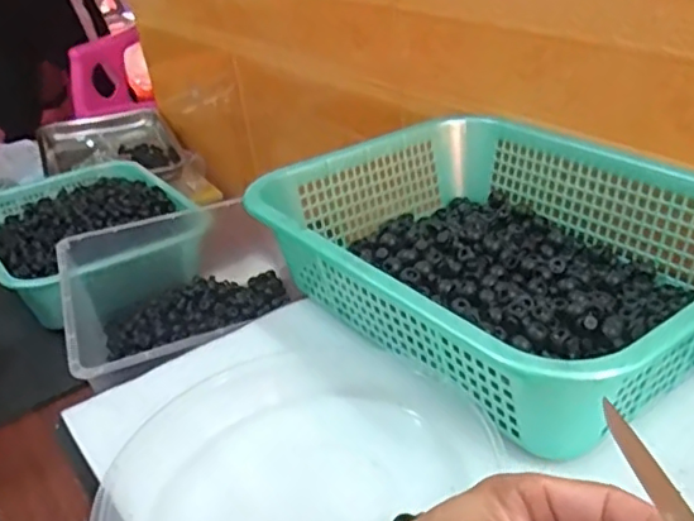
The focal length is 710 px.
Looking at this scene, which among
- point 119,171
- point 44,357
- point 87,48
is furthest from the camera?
point 87,48

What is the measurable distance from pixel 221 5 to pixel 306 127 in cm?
26.3

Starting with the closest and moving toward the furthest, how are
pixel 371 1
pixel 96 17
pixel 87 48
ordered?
pixel 371 1, pixel 87 48, pixel 96 17

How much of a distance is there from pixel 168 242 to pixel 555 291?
628 mm

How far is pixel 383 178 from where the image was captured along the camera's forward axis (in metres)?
0.712

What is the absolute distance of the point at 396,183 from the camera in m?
0.723

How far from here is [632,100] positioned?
0.607 metres

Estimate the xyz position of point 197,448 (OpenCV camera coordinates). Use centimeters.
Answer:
(-10.1, 12.8, 48.8)

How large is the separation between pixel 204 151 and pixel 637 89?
4.011 feet

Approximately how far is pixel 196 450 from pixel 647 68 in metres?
0.468

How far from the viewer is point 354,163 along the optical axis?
68.7 cm

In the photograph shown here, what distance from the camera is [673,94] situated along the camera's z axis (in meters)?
0.569

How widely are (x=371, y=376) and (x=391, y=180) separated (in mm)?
250

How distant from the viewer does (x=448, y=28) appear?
30.49 inches

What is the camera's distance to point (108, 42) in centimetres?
224.9

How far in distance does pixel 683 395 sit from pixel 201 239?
0.771 metres

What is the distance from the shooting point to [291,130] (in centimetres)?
138.0

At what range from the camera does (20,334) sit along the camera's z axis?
3.232 ft

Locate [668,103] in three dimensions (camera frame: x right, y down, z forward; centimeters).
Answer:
(26.8, -13.2, 57.6)

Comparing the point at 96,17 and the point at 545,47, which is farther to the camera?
the point at 96,17

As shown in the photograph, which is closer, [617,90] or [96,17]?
[617,90]

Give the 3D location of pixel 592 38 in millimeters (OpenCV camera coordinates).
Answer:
(218, -198, 618)

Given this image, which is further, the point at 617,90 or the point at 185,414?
the point at 617,90
